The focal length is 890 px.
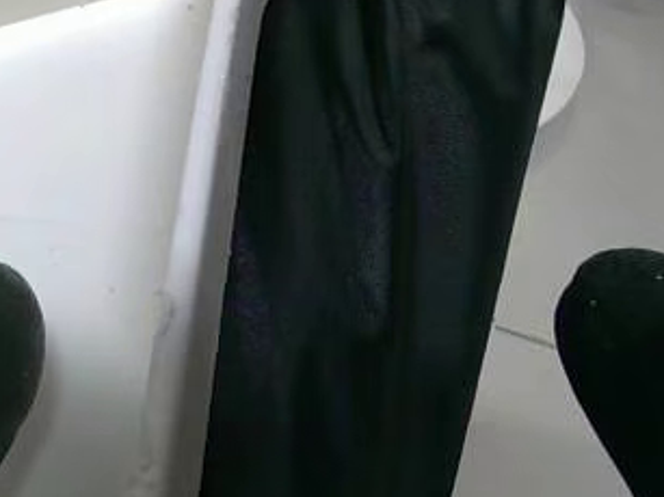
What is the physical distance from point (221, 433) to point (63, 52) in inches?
2.76

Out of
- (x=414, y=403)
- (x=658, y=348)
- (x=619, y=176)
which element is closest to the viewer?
(x=658, y=348)

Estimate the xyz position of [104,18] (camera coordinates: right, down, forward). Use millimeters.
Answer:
(-38, -38, 141)

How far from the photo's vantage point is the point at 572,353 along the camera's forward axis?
10.5cm

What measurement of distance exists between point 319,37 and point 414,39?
0.015m

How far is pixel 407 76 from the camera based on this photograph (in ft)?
0.447

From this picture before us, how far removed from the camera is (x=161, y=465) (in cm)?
7.4

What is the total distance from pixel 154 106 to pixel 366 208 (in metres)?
0.035

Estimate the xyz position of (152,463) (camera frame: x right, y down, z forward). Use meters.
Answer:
(-0.016, 0.019, 0.075)

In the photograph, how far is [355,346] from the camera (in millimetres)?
112

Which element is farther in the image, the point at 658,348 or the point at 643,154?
the point at 643,154

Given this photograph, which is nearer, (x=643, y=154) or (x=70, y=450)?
(x=70, y=450)

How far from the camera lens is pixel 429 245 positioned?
123 millimetres

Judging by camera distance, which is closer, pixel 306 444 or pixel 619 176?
pixel 306 444

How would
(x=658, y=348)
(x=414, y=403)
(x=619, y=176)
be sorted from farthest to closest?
1. (x=619, y=176)
2. (x=414, y=403)
3. (x=658, y=348)

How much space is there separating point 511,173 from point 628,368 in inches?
1.86

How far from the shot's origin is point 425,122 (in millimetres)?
132

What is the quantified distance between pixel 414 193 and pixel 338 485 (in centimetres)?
4.3

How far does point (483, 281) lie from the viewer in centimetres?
12.4

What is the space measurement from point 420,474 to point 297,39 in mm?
68

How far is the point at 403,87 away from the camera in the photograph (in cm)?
13.4

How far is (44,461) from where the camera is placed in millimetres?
101

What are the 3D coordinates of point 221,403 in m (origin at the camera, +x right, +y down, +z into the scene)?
(-0.014, 0.019, 0.107)
